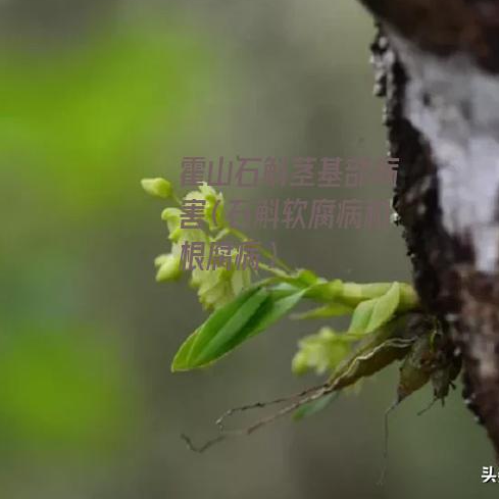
<question>For my lab report, what is the width of the green leaf @ (233, 327)? Tell me briefly.</question>
<answer>Probably around 0.9 cm.</answer>
